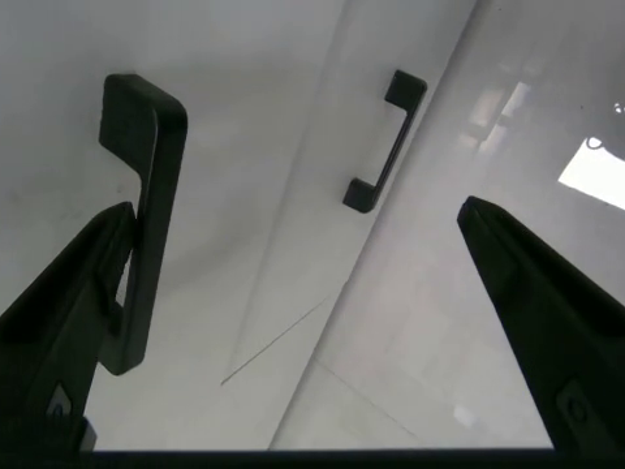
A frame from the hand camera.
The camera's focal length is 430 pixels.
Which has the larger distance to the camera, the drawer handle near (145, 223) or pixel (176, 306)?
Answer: I think pixel (176, 306).
